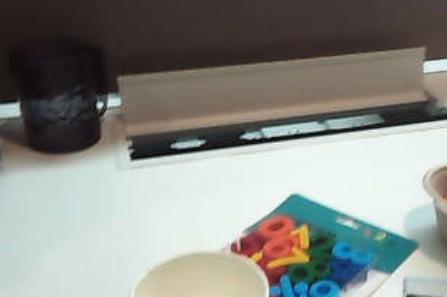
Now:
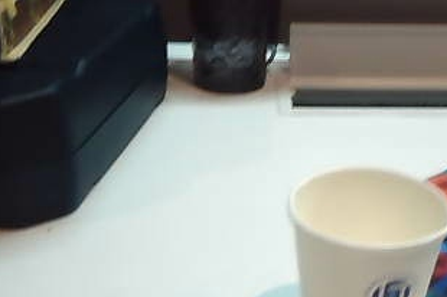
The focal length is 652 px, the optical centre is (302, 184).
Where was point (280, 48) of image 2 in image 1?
[111, 96]
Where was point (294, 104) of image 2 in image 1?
[132, 157]
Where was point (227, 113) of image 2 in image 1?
[66, 175]
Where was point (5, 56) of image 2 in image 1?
out of view
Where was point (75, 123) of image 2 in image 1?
out of view
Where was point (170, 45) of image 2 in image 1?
out of view
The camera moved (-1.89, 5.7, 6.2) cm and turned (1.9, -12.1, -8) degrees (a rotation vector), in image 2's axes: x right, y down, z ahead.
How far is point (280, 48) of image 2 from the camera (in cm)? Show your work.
In image 1: (111, 96)
Lens distortion: small
Without the rotation = (111, 96) rotated by (-1.9, 12.1, 8) degrees = (266, 105)
Disparity in y = 105 - 48 = 57 px
Pixels from centre = 105 - 184 = -79 px
Depth = (focal length * move down - pixels from centre * move ahead) / disparity = (652 * 5.7 - (-79) * 6.2) / 57 = (3716.4 - (-489.8)) / 57 = 4206.2 / 57 = 73.8 cm
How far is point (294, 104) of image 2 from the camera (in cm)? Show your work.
In image 1: (132, 157)
Lens distortion: small
Without the rotation = (132, 157) rotated by (-1.9, 12.1, 8) degrees = (277, 166)
Disparity in y = 166 - 104 = 62 px
Pixels from centre = 166 - 184 = -18 px
Depth = (focal length * move down - pixels from centre * move ahead) / disparity = (652 * 5.7 - (-18) * 6.2) / 62 = (3716.4 - (-111.6)) / 62 = 3828 / 62 = 61.7 cm
